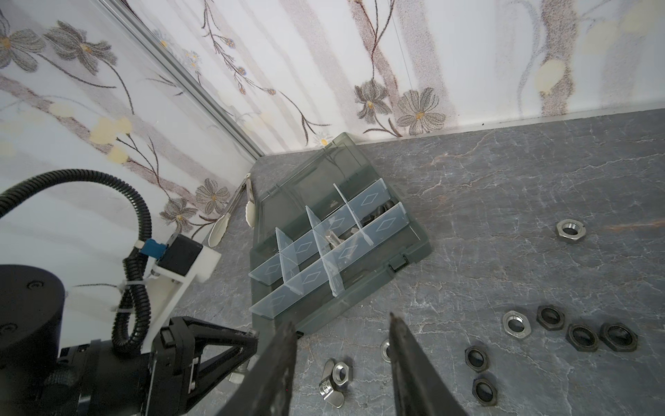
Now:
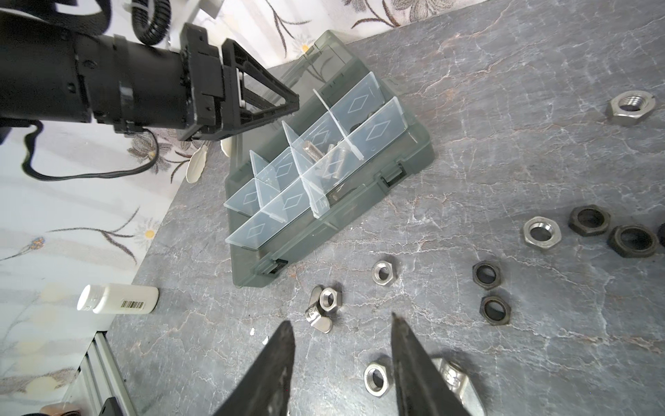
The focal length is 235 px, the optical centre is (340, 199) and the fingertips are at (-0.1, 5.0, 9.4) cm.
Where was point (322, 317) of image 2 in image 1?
[335, 391]
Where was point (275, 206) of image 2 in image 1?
[296, 281]
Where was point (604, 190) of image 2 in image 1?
[560, 293]
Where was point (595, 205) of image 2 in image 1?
[553, 305]
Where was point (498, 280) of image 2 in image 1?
[486, 364]
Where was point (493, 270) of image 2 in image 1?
[481, 355]
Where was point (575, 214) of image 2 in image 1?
[539, 312]
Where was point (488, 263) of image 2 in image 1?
[477, 348]
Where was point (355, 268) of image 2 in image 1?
[364, 344]
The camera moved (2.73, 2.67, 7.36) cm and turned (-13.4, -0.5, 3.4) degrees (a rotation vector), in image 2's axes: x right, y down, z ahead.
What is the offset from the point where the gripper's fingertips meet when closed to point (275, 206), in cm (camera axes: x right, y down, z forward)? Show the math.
Match in image 1: (296, 281)
Lens distortion: small
Without the rotation = (296, 281) rotated by (13.4, 0.5, -3.4) degrees = (303, 225)
Shift in x = 303 - 275 = 28 px
Pixels from centre = 303 - 340 = -37 px
Depth = (focal length · move right - pixels from centre · move ahead) / shift = (235 · 2.73 - (-37) · 7.36) / 28 = (641.55 - (-272.32)) / 28 = 913.87 / 28 = 32.6 cm
Right of the camera = (x - centre x) · depth / focal length = (275 - 340) · 32.6 / 235 = -9.0 cm
Down from the camera = (y - centre y) · depth / focal length = (206 - 199) · 32.6 / 235 = 1.0 cm
Offset = (right, down, depth) - fingertips = (-9.0, 1.0, 32.6) - (-0.1, 5.0, 9.4) = (-8.9, -4.0, 23.2) cm
Would the fingertips close on that exact spot? no
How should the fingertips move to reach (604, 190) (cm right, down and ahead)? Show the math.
Match in image 1: (560, 293)
Lens distortion: small
Without the rotation = (560, 293) rotated by (13.4, 0.5, -3.4) degrees = (555, 222)
Shift in x = 555 - 604 = -49 px
Pixels from centre = 555 - 340 = 215 px
Depth = (focal length · move right - pixels from centre · move ahead) / shift = (235 · 2.73 - 215 · 7.36) / (-49) = (641.55 - 1582.4) / (-49) = -940.85 / (-49) = 19.2 cm
Right of the camera = (x - centre x) · depth / focal length = (604 - 340) · 19.2 / 235 = 21.6 cm
Down from the camera = (y - centre y) · depth / focal length = (190 - 199) · 19.2 / 235 = -0.7 cm
Offset = (right, down, depth) - fingertips = (21.6, -0.7, 19.2) - (-0.1, 5.0, 9.4) = (21.7, -5.7, 9.8) cm
Would the fingertips close on that exact spot? no
